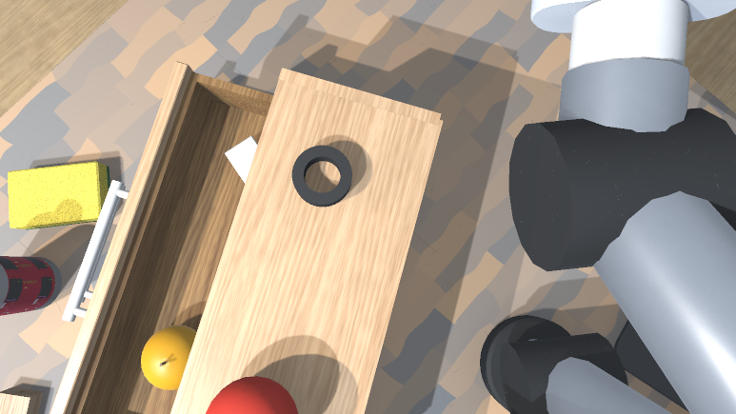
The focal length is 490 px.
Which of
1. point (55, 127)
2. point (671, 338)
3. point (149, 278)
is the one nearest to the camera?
point (671, 338)

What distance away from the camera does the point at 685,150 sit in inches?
10.36

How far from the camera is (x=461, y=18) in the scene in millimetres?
671

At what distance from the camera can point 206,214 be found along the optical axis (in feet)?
1.70

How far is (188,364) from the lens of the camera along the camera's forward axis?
16.39 inches

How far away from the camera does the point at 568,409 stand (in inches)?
17.18

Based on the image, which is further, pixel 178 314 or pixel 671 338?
pixel 178 314

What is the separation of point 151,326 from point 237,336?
13.7 cm

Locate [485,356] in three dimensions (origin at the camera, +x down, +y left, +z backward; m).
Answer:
(0.181, -0.142, -0.598)

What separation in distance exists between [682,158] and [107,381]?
1.657 feet

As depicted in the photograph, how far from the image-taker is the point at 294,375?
0.42 meters

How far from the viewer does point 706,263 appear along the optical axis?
23.7cm

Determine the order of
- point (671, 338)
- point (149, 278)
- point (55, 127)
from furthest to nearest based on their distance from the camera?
point (55, 127), point (149, 278), point (671, 338)

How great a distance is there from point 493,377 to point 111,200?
18.24 inches

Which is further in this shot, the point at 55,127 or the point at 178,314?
the point at 55,127

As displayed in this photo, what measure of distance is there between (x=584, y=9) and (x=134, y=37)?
0.57 m

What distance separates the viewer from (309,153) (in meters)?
0.42

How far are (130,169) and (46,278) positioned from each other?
15.9 cm

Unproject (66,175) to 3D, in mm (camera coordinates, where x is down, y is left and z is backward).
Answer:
(-38, 366, -585)

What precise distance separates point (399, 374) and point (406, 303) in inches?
3.45

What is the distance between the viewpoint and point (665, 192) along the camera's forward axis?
25.9 cm

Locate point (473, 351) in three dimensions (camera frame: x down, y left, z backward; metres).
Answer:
(0.182, -0.133, -0.621)
